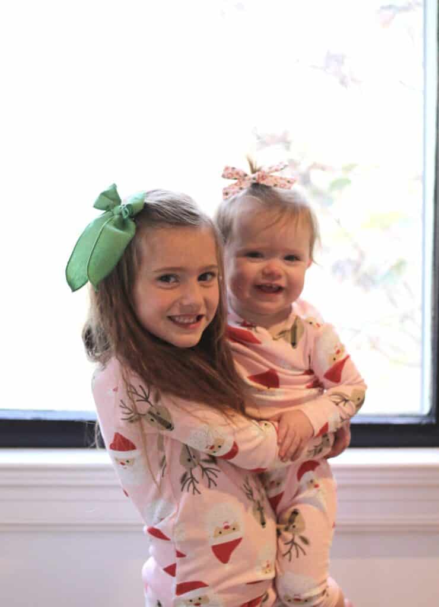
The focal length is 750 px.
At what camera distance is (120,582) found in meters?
1.52

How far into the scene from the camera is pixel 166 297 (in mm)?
1068

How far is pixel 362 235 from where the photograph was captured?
1.60 m

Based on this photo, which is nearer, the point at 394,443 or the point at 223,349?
the point at 223,349

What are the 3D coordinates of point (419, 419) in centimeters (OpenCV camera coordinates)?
(43, 25, 161)

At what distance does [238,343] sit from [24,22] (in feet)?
2.71

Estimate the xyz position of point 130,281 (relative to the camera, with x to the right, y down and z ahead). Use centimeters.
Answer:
(-13, -3, 109)

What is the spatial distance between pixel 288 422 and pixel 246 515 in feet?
0.51

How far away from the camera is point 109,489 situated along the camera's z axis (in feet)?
4.84

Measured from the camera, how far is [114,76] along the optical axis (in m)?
1.55

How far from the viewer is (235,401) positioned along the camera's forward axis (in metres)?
1.15

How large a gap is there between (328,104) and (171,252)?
2.21ft

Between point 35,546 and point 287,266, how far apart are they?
0.78m

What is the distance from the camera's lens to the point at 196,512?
112cm

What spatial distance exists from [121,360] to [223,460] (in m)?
0.22

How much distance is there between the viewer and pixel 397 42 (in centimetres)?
154

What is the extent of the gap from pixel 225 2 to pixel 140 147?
340 mm

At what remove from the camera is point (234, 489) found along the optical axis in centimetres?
115

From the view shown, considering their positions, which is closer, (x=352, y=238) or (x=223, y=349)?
(x=223, y=349)

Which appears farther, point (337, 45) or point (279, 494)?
point (337, 45)

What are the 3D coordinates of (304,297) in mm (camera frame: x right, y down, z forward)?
(183, -12, 1616)
